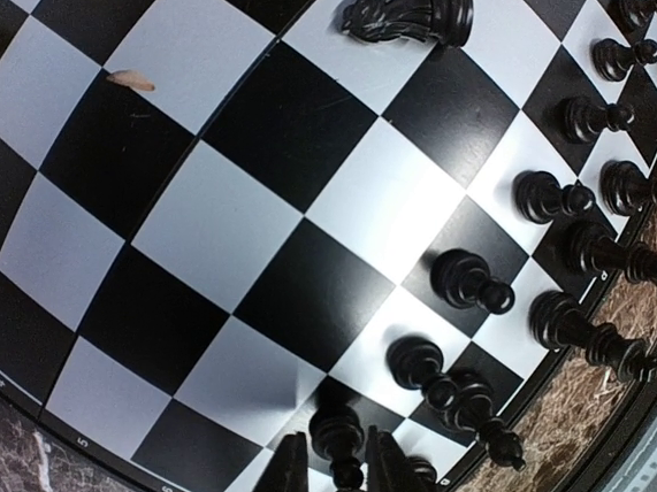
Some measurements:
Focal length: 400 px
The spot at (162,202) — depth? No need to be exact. Approximately 0.09 m
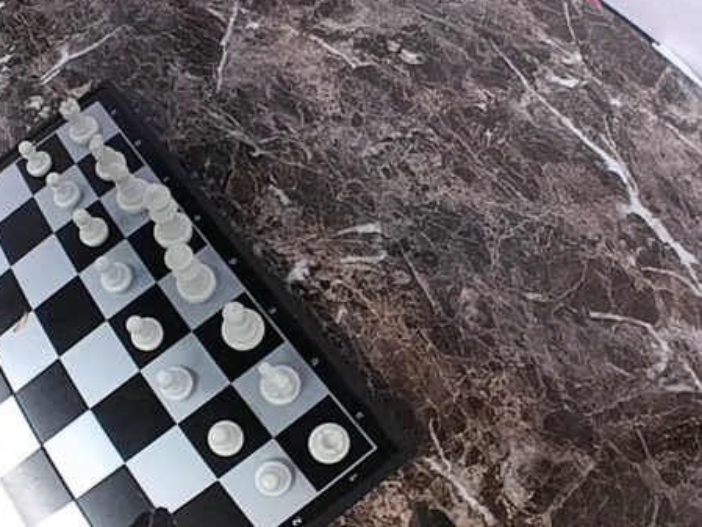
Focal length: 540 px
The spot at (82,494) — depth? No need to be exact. Approximately 0.21 m
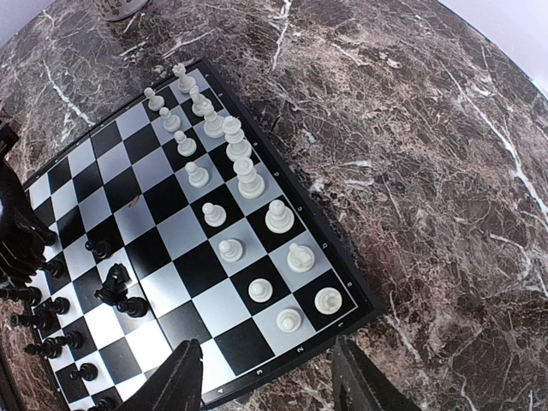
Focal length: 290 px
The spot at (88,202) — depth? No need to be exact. Approximately 0.23 m
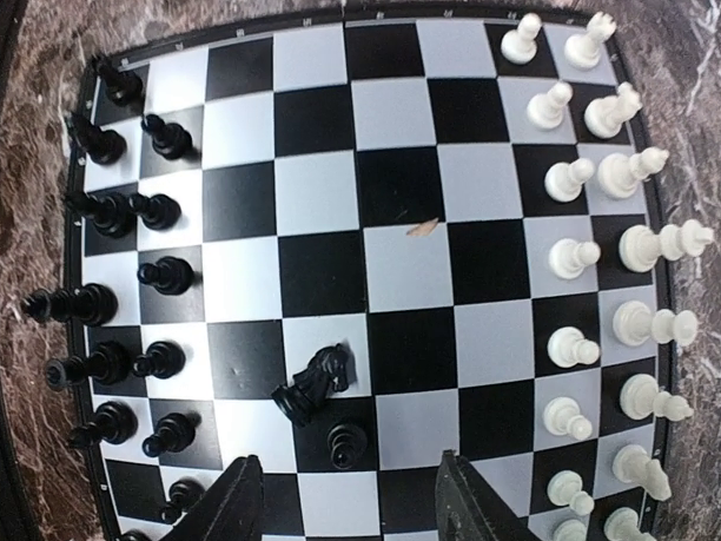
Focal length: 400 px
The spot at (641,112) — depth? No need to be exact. Approximately 0.15 m
